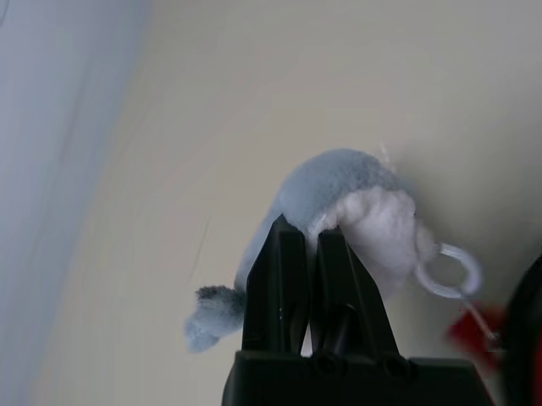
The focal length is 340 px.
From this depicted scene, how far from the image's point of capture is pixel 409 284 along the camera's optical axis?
20.8 centimetres

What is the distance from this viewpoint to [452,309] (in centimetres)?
18.6

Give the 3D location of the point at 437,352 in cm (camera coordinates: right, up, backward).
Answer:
(9.4, -8.3, -18.7)

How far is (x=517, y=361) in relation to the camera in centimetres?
15.7

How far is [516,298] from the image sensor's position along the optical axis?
161mm

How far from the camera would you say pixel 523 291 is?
6.28 inches

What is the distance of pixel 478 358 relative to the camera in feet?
0.558

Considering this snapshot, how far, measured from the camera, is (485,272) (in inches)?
6.84

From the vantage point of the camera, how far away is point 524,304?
15.8cm

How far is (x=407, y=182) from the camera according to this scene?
21.6cm
